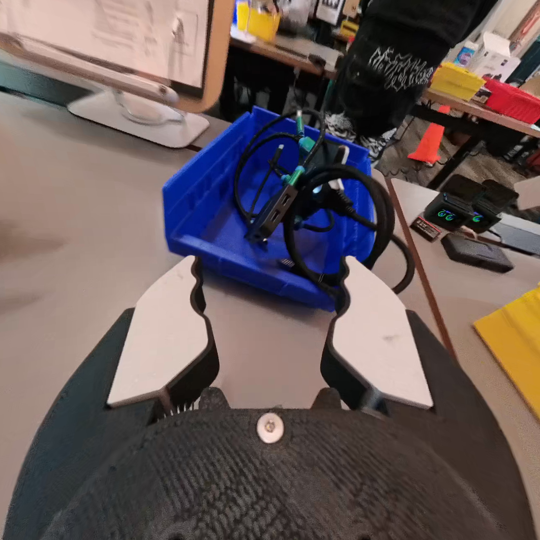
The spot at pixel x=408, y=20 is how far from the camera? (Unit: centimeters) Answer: 85.7 cm.
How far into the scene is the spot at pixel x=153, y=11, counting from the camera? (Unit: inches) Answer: 12.1 in.
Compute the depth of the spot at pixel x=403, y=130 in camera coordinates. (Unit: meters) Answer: 3.297 m.
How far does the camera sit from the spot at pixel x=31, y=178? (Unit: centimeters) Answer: 31.1 cm.
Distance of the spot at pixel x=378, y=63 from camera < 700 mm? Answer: No.
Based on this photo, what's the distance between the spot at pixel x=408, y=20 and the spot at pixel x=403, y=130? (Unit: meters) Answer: 3.024 m.
